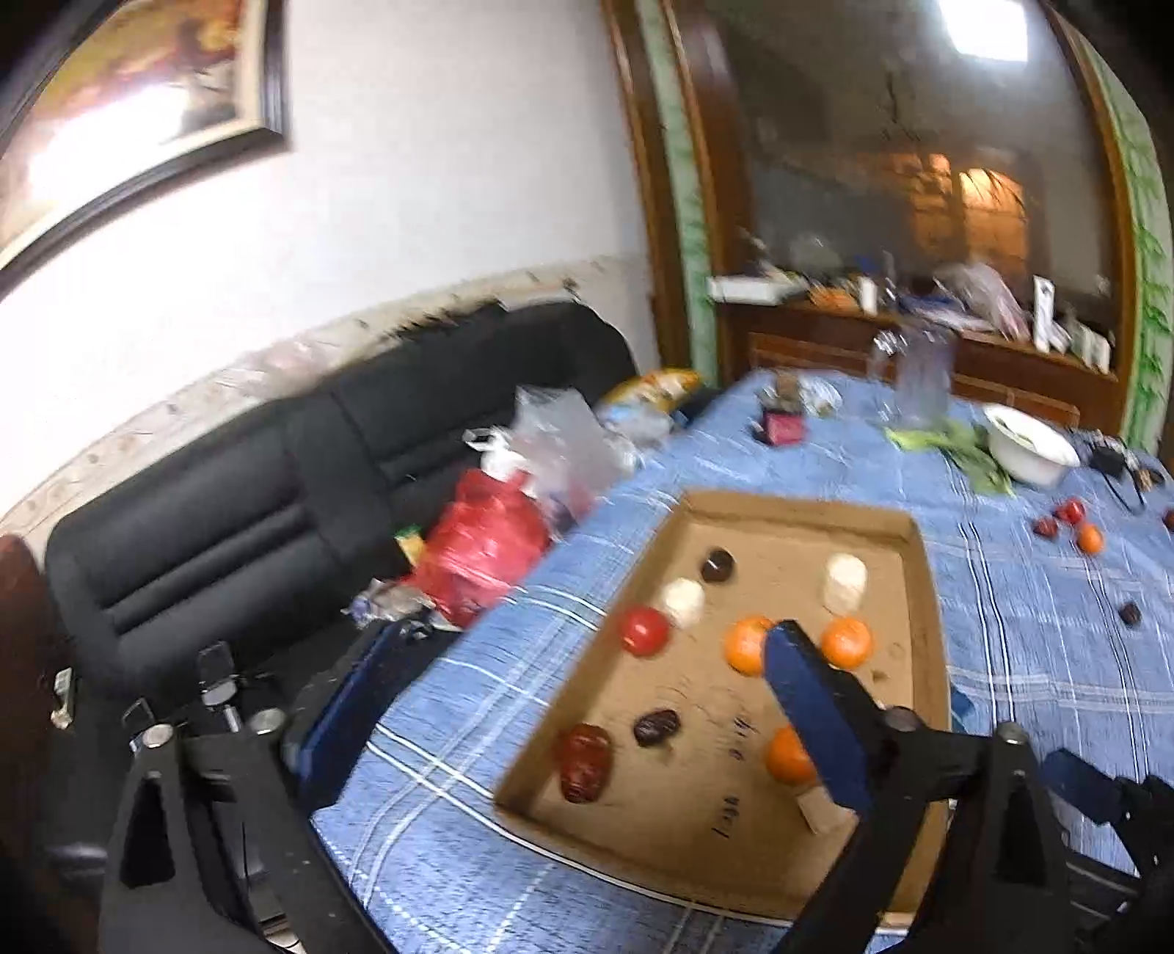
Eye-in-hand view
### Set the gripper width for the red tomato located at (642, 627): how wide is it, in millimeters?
Looks like 31 millimetres.

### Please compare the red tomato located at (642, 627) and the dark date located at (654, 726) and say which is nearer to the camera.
The dark date is closer to the camera.

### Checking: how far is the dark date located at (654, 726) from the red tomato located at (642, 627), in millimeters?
It comes to 67 millimetres.

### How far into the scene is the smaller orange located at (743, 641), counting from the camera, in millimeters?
That's 243 millimetres.

